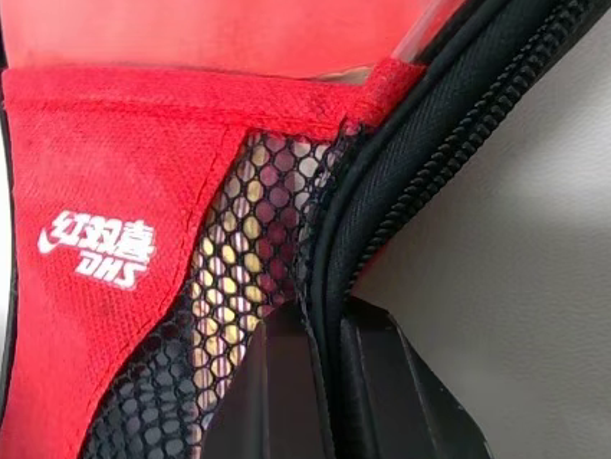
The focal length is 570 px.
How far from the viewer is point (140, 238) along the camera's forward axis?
0.11 m

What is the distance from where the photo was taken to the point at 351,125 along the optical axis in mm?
82

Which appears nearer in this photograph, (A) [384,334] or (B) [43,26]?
(A) [384,334]

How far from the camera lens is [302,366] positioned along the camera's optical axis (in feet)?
0.23

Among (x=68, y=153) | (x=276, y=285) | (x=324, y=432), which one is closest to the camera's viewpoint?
(x=324, y=432)

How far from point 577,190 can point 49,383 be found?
0.390 feet

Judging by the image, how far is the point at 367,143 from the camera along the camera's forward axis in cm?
8.2

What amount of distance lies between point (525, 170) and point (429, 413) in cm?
5.2

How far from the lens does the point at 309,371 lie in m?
0.07

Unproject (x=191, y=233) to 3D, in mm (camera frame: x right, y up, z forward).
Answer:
(-21, -1, 105)

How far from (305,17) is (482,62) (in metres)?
0.04

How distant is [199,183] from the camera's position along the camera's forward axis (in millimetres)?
105

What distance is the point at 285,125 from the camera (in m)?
0.10

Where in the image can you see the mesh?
[226, 282]

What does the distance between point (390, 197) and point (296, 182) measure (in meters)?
0.02

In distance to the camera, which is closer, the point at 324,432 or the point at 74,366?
the point at 324,432

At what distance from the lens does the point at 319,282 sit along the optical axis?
0.270 feet

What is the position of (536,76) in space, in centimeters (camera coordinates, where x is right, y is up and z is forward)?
(3.1, 2.0, 8.0)
